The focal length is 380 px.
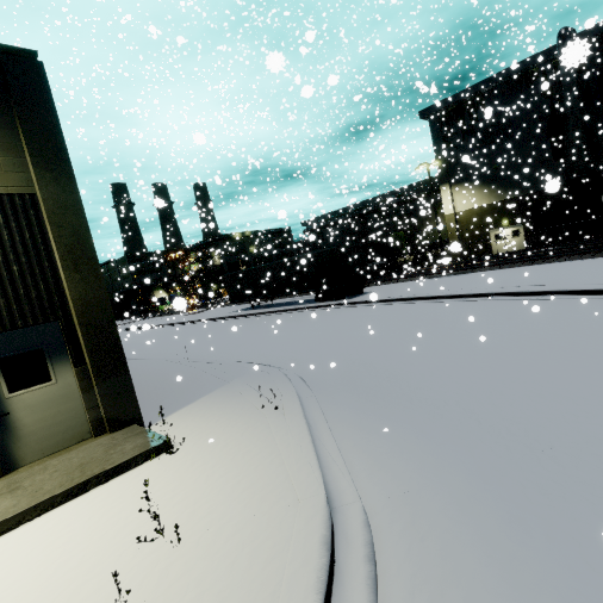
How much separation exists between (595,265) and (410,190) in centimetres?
3773

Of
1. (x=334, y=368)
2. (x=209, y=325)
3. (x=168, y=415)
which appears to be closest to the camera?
(x=168, y=415)

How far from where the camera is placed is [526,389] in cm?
669

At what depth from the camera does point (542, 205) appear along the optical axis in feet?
111

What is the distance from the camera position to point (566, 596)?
9.45 feet

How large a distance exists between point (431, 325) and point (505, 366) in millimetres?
5393

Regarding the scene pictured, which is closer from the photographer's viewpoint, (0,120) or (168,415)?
(0,120)

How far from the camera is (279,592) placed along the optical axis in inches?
128

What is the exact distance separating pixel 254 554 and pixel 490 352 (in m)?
7.49

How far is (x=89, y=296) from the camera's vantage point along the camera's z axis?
26.0 ft

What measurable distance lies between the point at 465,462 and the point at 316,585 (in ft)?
8.81

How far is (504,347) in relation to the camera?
30.3 ft

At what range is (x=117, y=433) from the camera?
7.89m

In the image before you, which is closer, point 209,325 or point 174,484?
point 174,484

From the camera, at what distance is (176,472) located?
5.96m

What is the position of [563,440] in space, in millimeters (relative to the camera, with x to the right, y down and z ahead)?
(3488, 1862, 4927)

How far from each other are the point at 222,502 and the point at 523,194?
127ft

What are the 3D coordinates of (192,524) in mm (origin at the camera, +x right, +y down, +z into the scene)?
(-1292, 2673, 4506)

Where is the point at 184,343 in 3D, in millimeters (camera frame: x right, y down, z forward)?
(-7173, 2673, 23579)

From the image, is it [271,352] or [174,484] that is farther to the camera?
[271,352]

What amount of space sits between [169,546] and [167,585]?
598 millimetres

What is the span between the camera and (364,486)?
4896 millimetres

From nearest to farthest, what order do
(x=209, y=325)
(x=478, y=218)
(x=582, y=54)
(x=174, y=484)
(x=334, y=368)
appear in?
1. (x=582, y=54)
2. (x=174, y=484)
3. (x=334, y=368)
4. (x=209, y=325)
5. (x=478, y=218)
